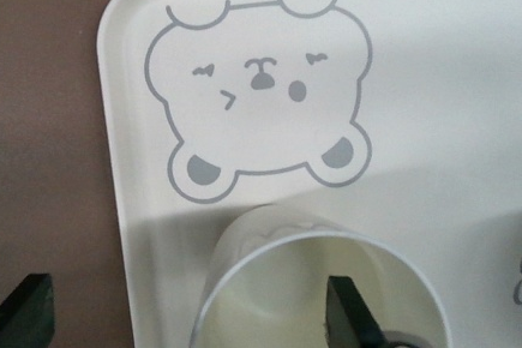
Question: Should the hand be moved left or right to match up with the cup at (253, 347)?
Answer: Right, judging by the image.

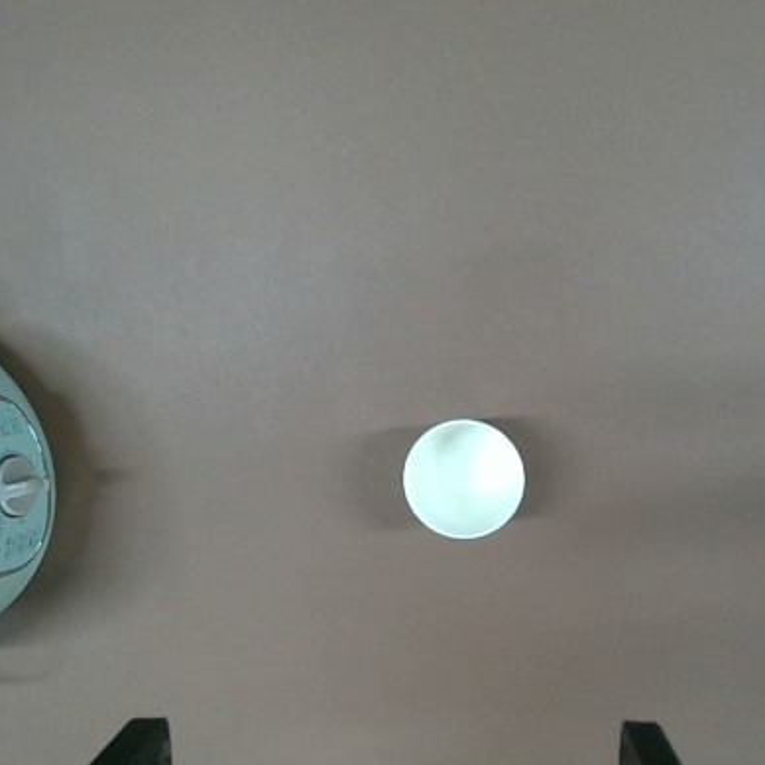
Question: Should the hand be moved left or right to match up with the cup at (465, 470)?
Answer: Right, judging by the image.

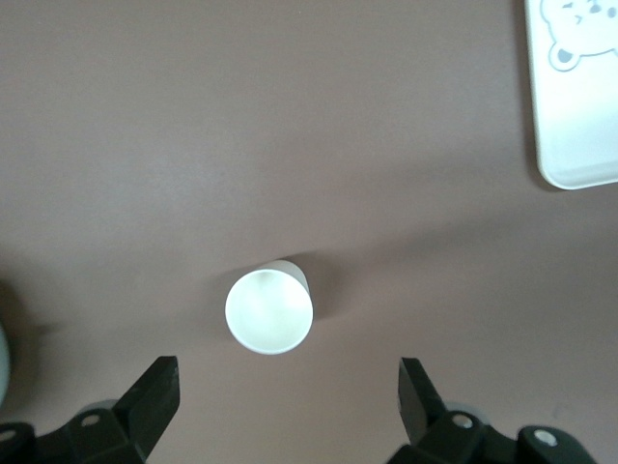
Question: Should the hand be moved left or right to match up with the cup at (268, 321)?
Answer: Left, judging by the image.

